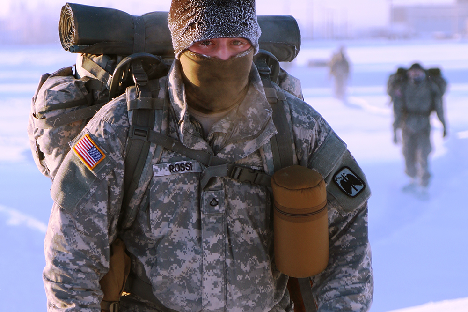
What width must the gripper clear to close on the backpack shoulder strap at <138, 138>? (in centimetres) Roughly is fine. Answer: 8 cm
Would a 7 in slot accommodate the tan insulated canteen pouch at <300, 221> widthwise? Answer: yes
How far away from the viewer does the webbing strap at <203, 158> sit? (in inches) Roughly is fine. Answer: 65 in
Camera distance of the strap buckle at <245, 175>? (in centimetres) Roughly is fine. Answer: 166 cm
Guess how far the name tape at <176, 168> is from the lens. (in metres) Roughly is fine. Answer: 1.65 m
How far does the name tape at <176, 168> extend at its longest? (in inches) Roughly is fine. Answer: 4 in
